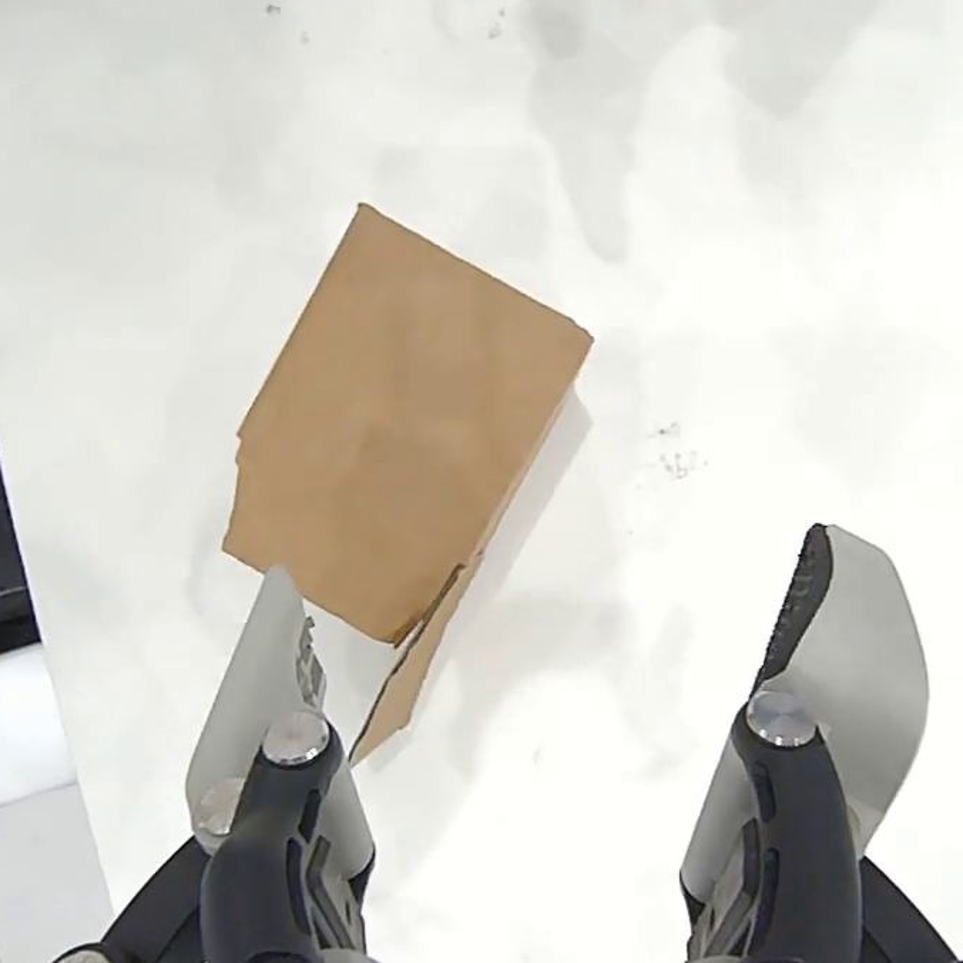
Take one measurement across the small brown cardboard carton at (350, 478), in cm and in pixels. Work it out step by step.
Real span: about 8.3 cm
Opposite edges: (242, 425), (487, 545)
Span in pixels = sqrt((487 - 242)^2 + (545 - 425)^2) = 273 px
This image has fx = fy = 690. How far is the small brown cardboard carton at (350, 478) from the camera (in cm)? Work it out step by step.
Distance from the camera = focal length * real span / span in pixels = 690 * 8.3 / 273 = 21.0 cm
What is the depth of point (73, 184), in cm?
27.8
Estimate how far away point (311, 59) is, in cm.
27.6
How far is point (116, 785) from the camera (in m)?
0.30
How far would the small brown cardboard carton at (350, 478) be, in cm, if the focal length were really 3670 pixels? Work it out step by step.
Distance from the camera = focal length * real span / span in pixels = 3670 * 8.3 / 273 = 111.6 cm
